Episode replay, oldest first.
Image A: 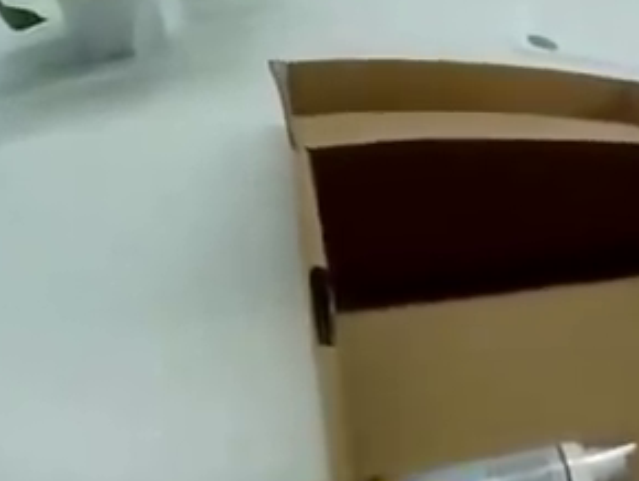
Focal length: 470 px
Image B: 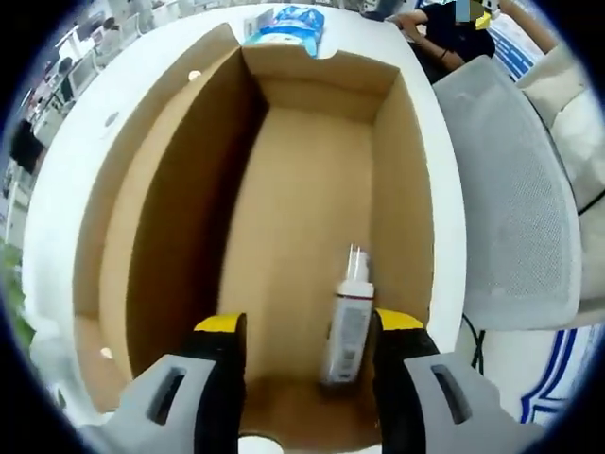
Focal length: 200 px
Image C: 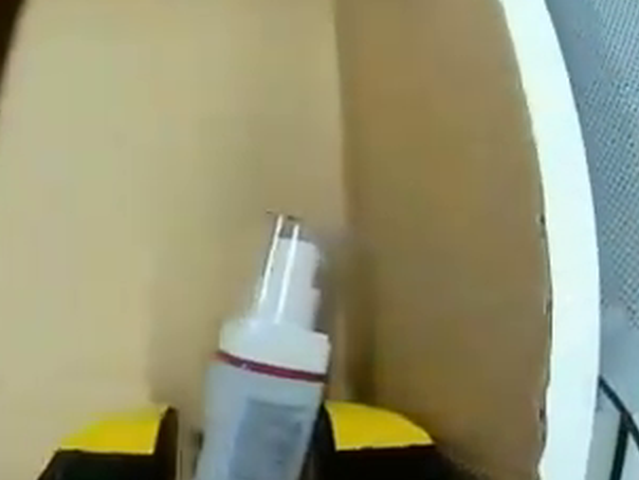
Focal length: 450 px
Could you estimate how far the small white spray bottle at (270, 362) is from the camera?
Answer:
About 0.107 m.
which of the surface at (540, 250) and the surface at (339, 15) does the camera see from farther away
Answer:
The surface at (339, 15).
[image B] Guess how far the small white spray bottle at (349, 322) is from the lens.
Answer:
About 0.130 m.
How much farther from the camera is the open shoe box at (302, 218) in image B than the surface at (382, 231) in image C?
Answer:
0.045 m.
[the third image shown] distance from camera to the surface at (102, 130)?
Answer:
About 0.131 m.
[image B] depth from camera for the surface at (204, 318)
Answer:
About 0.143 m.
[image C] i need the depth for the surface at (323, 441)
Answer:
About 0.100 m.
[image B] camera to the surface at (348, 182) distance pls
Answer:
About 0.190 m.
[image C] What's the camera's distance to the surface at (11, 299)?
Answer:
About 0.114 m.
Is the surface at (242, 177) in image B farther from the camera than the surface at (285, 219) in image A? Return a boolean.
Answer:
False
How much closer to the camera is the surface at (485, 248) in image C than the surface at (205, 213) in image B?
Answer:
0.063 m.
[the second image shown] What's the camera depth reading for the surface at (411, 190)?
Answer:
About 0.117 m.
